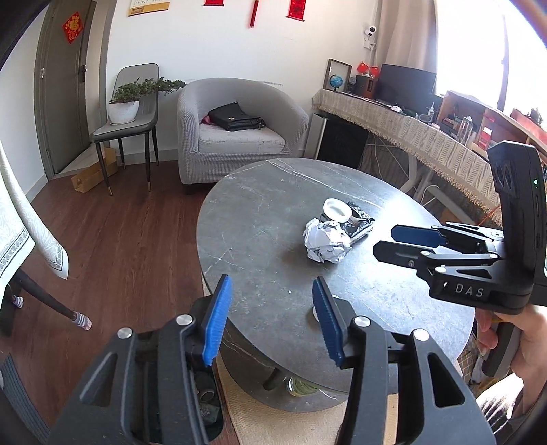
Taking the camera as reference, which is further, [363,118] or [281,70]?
[281,70]

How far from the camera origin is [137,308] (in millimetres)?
614

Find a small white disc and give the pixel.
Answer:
[317,313]

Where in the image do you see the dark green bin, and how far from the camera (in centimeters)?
[205,393], 44.7 centimeters

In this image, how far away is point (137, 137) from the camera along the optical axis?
1305 millimetres

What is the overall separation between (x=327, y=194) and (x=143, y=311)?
717 mm

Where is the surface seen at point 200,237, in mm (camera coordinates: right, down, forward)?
(-83, 12, 235)

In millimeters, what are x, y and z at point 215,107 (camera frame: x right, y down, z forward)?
(-387, -822, 1250)

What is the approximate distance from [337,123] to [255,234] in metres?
1.536

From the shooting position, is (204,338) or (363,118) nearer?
(204,338)

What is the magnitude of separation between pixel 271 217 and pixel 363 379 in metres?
0.248

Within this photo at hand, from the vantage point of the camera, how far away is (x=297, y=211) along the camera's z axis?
12.06 inches

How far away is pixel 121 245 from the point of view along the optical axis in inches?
31.96

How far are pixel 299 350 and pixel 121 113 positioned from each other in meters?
1.420

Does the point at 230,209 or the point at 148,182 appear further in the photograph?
the point at 148,182

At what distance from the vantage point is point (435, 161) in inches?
27.81

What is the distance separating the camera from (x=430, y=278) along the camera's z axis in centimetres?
10.2

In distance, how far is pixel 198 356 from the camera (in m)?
0.062

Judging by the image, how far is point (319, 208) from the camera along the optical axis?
321 mm
